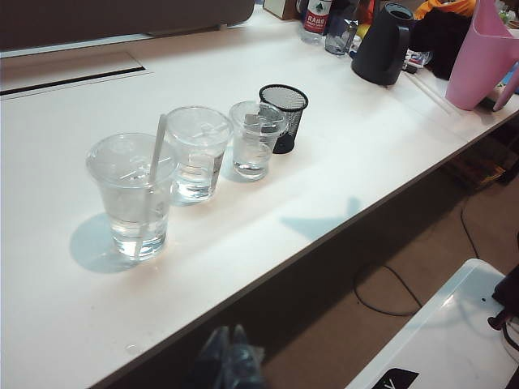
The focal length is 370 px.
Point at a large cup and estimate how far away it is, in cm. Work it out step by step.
Position in the image: (119, 160)
Endpoints: (104, 206), (171, 181)
Span in the image = √((171 - 104)² + (206 - 181)²) = 72 px
Real span ≈ 8.0 cm
Distance = focal length × real span / span in the image = 370 × 8.0 / 72 = 41.1 cm
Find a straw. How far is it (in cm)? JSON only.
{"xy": [144, 208], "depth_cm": 43.2}
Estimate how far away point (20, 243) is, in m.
0.469
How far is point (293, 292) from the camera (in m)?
1.377
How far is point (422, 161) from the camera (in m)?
0.789
